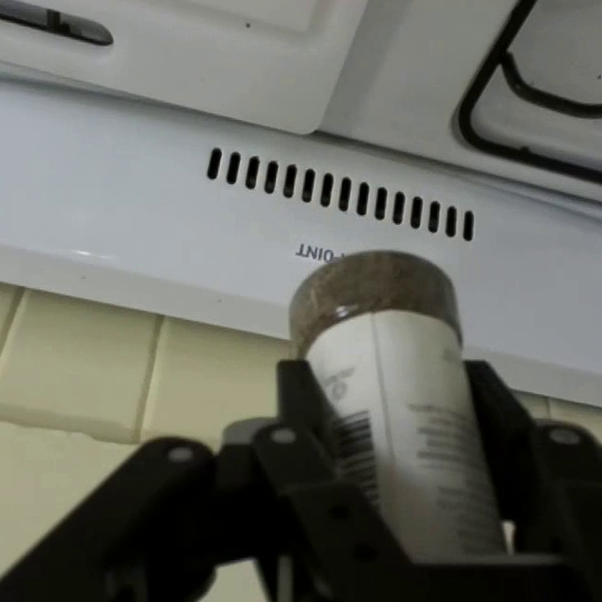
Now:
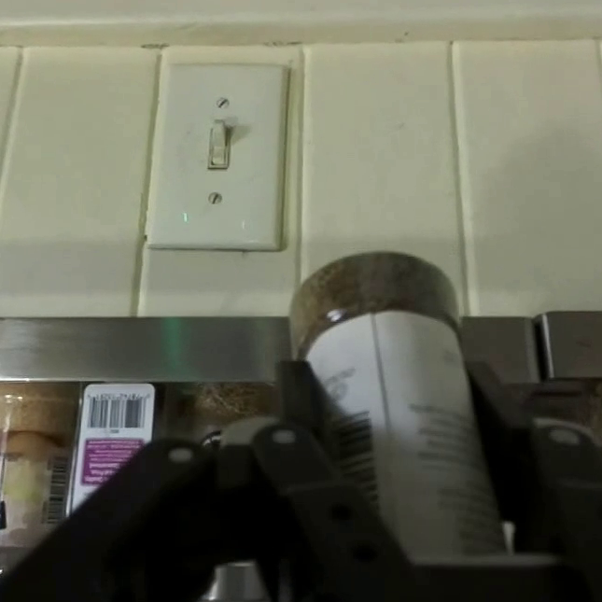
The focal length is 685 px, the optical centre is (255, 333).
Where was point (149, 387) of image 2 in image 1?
out of view
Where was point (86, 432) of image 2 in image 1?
out of view
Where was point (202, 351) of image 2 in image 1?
out of view
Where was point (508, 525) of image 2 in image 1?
on the gripper
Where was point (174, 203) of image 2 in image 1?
out of view
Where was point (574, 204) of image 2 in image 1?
out of view
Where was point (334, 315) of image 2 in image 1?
moved
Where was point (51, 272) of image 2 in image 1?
out of view
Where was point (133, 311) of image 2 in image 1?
out of view
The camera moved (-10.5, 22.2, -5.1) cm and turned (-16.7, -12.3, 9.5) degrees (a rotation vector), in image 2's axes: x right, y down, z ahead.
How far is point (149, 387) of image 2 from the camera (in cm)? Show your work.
Same point in image 1: out of view, so can't triangulate
Depth by eye ≈ 27.5 cm
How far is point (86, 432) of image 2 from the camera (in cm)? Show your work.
Same point in image 1: out of view, so can't triangulate
Depth by eye ≈ 27.3 cm
